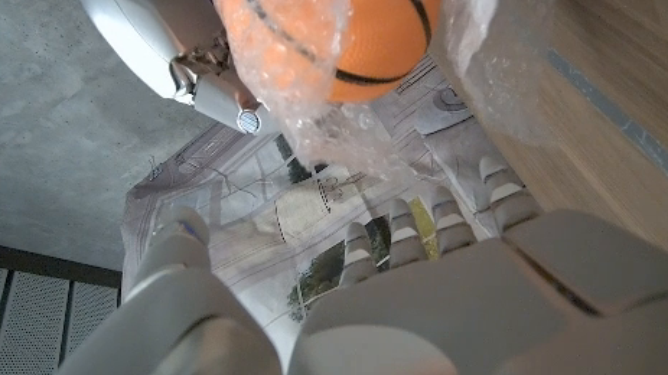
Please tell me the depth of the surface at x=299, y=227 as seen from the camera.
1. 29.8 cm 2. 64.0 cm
2.

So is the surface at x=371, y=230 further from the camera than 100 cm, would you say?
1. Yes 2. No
2.

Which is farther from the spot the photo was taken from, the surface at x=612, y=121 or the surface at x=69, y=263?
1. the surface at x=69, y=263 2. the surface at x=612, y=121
1.

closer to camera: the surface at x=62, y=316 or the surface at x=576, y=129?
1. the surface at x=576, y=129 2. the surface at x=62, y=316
1.

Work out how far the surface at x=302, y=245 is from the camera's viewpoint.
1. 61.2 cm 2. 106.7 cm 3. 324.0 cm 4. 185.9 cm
1.

